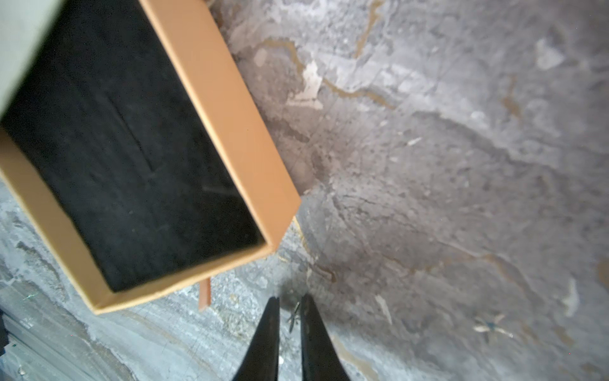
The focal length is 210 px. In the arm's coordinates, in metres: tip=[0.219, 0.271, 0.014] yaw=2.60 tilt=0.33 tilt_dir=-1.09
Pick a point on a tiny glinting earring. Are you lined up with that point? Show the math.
Tiny glinting earring: at (293, 316)
Going straight down, the gripper lands at: (295, 303)
Gap right in the image ≈ -0.001 m
Gap up in the image ≈ -0.008 m
Image right, in the arm's axes = (cos(yaw), sin(yaw)) = (cos(2.60), sin(2.60)) = (-0.857, 0.516)
Image up, in the arm's axes = (-sin(yaw), cos(yaw)) = (-0.516, -0.857)
Move = gap right * image right + gap up * image up = -0.001 * (-0.857, 0.516) + (-0.008) * (-0.516, -0.857) = (0.005, 0.006) m
Target = tip + move = (0.219, 0.271) + (0.005, 0.006) = (0.224, 0.277) m
Distance to move = sqrt(0.005^2 + 0.006^2) = 0.008 m
Lined up (within 0.02 m)? 0.008 < 0.02, so yes
